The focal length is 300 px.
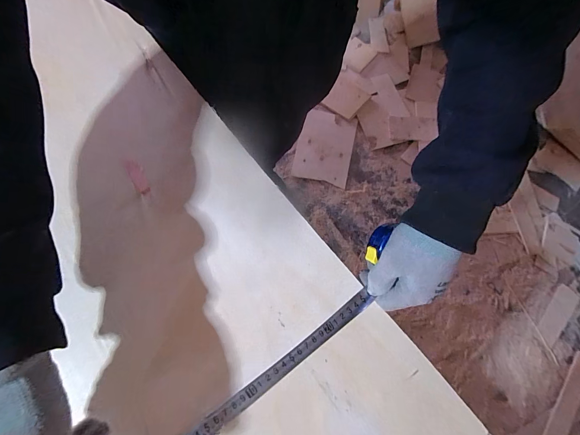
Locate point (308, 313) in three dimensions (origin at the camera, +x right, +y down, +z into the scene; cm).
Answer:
(2.0, 10.6, 33.8)

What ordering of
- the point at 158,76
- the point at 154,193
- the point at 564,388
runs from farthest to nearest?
1. the point at 564,388
2. the point at 158,76
3. the point at 154,193

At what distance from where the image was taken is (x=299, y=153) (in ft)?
4.476

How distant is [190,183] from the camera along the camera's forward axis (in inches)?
14.85

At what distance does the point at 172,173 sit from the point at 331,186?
1019 millimetres

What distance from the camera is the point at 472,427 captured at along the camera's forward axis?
1.004ft

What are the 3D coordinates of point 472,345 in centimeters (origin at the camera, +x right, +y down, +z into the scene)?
(68.9, 48.3, 118.1)

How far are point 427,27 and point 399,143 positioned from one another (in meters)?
0.751

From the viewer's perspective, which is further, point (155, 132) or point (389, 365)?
point (155, 132)

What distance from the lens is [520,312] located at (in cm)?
126.0

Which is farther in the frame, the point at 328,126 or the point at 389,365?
the point at 328,126

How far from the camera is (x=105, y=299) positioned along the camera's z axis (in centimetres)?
32.8

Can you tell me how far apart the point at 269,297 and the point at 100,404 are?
7.46 inches

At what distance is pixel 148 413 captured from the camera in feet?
0.985

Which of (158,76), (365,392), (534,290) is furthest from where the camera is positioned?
(534,290)

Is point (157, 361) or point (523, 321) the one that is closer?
point (157, 361)

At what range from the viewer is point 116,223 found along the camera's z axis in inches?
13.94

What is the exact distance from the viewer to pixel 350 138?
4.683 feet

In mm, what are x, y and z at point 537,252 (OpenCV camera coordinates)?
(1061, 150, 1331)

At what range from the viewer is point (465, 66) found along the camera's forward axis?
1.003 ft

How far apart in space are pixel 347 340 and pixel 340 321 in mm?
20

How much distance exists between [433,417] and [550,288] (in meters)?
1.358

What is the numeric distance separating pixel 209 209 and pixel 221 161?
7.0cm
